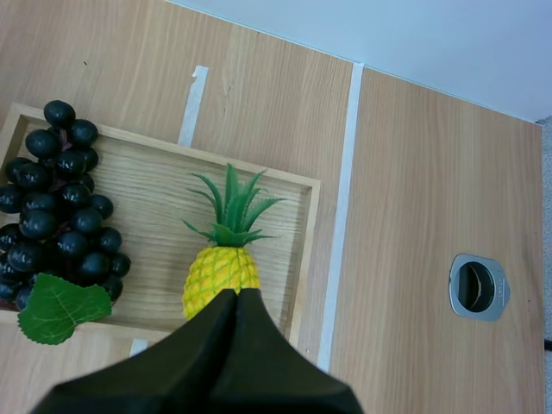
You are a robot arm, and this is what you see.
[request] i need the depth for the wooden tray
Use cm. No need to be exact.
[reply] 29 centimeters
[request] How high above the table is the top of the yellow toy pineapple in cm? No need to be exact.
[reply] 7 centimeters
